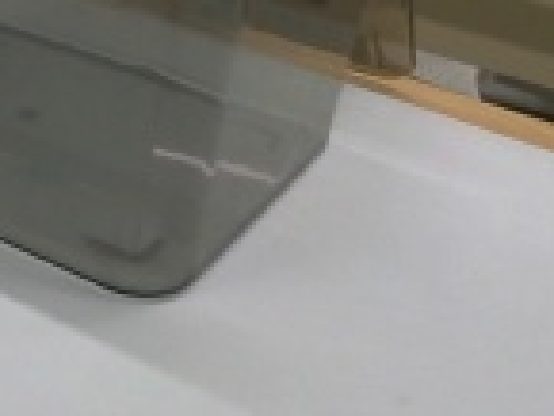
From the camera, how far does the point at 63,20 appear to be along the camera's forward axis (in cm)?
22.1

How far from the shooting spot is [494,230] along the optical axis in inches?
13.45

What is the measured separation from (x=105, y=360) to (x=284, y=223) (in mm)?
105

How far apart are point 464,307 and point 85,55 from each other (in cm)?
15.4

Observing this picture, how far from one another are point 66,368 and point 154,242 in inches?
1.85

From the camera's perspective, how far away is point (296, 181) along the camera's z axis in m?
0.34

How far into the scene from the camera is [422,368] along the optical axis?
0.26 meters

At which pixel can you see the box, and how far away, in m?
(9, 43), 0.230 m

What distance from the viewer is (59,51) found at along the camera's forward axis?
0.739 ft

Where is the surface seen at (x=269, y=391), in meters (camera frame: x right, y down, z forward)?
(-0.003, 0.052, 0.235)

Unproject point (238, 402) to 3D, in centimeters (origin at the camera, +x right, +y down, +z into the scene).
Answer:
(-1.1, 5.4, 22.8)

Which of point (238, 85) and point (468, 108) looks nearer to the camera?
point (238, 85)

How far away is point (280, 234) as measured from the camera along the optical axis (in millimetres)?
308

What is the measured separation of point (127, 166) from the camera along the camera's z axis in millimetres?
234

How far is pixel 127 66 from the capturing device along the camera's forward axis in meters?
0.22

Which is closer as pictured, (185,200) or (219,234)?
(185,200)

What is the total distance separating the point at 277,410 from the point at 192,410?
2.3 centimetres

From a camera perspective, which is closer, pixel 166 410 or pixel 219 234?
pixel 166 410
